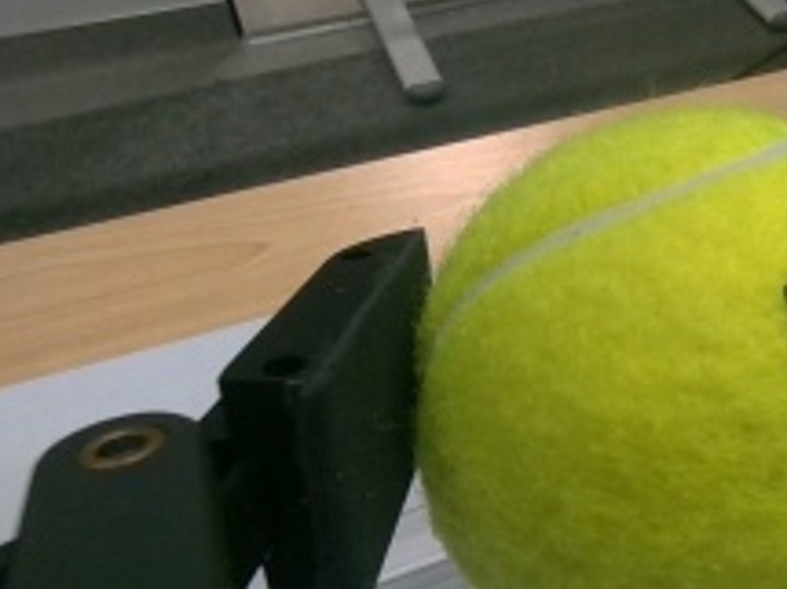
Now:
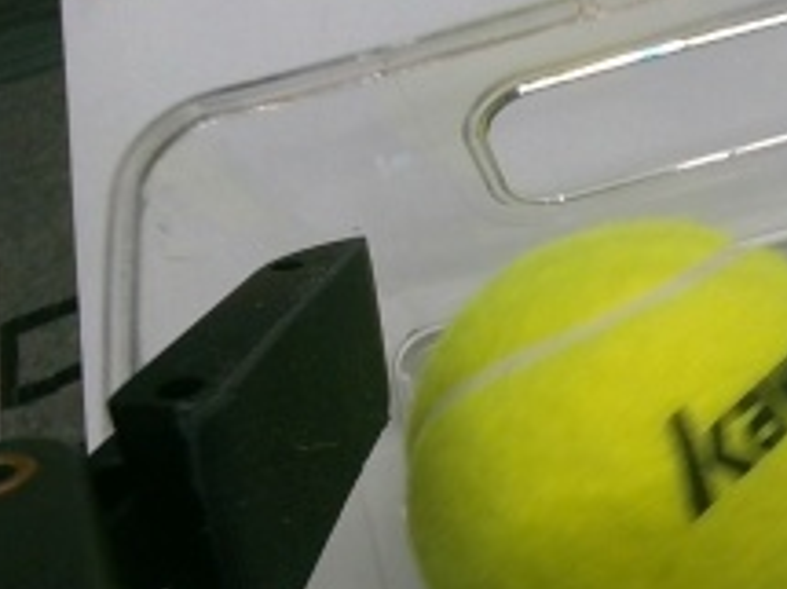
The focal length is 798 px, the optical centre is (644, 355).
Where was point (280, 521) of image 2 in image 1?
on the gripper
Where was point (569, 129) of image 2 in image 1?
hidden
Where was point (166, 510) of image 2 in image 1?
on the gripper
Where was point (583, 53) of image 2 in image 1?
hidden
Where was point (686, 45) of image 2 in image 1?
hidden
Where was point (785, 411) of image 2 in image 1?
moved
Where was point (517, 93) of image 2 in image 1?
hidden
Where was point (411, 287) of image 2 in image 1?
out of view
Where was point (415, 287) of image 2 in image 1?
out of view
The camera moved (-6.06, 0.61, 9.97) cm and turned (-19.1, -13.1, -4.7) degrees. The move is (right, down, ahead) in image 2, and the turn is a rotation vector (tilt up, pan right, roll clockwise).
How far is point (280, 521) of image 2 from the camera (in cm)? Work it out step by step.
In image 1: it moves with the camera, so can't triangulate
Depth by eye ≈ 7.7 cm
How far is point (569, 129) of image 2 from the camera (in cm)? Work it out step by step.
In image 1: hidden, so can't triangulate
Depth by eye ≈ 17.4 cm
